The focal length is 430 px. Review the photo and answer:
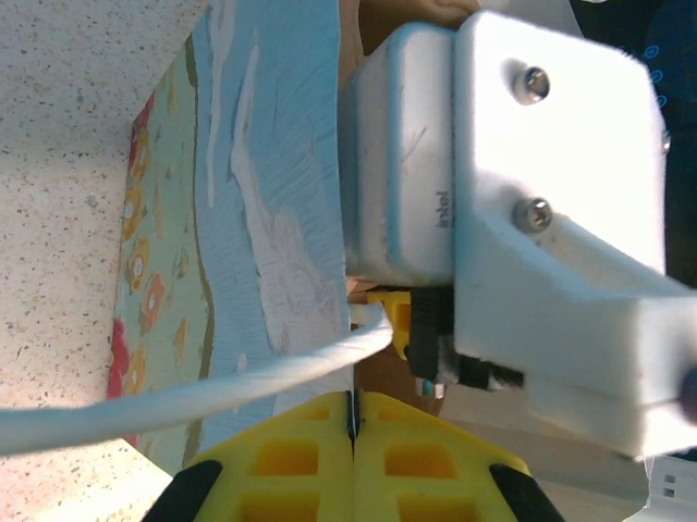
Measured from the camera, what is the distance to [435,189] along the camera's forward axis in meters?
0.061

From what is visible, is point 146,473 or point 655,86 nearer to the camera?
point 146,473

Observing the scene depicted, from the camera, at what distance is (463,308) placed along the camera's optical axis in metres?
0.061

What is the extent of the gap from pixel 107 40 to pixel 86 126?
6.8 centimetres

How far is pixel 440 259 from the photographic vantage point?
6.1cm

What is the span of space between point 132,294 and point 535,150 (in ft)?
0.802

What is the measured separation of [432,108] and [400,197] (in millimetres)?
14

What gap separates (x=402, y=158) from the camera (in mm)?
61

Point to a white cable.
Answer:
(219,393)

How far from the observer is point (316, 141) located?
0.081 metres

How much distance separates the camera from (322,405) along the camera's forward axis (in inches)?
3.24

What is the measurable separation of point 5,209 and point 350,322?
283mm

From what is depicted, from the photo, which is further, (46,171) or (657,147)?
(46,171)

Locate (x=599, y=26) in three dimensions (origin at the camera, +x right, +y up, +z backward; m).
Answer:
(0.397, 0.370, -0.662)

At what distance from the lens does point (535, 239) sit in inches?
2.37

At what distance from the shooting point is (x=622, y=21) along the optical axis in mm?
636

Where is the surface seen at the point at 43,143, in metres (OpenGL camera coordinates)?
(-0.199, 0.077, -0.273)
